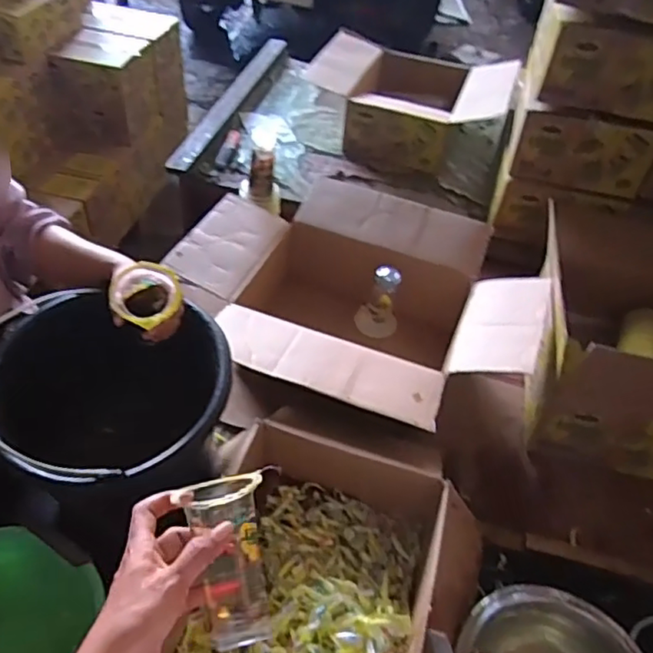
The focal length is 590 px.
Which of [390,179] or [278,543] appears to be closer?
[278,543]

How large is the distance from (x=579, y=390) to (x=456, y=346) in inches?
6.93

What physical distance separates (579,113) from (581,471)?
0.59 meters

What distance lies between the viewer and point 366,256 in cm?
102.9

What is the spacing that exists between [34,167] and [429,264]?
1318 mm

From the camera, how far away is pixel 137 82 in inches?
71.92

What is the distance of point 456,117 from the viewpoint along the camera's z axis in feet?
4.13

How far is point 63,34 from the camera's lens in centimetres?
178.4

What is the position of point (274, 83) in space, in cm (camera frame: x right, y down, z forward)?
(-13.8, -64.8, 157.4)

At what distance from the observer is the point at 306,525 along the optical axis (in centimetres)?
75.6

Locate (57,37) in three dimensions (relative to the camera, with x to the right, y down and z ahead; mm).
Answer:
(-794, -853, 1744)

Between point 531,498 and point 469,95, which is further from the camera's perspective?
point 469,95

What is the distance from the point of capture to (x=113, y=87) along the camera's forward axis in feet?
5.86

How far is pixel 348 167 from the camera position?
1315 millimetres

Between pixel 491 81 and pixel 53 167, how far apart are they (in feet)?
4.17

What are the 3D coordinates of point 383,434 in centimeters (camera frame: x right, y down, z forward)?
(8.2, 15.4, 84.5)

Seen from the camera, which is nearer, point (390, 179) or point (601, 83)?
point (601, 83)

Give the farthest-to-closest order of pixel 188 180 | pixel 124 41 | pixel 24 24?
pixel 124 41 > pixel 24 24 > pixel 188 180

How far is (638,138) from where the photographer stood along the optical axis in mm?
1001

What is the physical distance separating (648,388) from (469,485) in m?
0.28

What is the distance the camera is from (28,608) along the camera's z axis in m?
0.66

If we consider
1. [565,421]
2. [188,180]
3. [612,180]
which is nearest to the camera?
[565,421]

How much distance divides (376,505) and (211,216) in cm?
53.5
